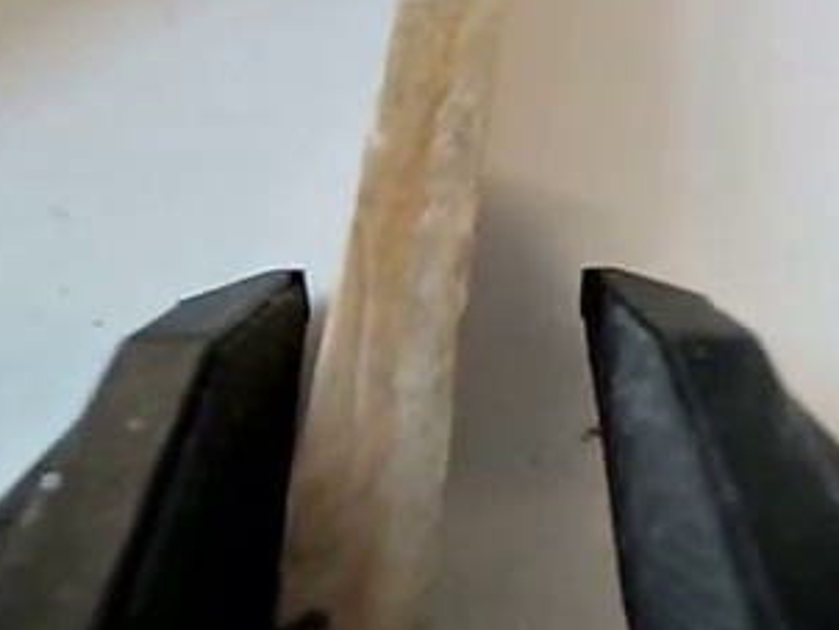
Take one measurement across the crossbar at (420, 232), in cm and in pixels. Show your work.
Physical size ≈ 1.2 cm
Opposite edges: (352, 224), (473, 239)
Apparent size = √((473 − 352)² + (239 − 224)²) = 122 px
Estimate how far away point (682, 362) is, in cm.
7.0
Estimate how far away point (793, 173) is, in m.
0.120
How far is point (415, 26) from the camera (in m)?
0.095
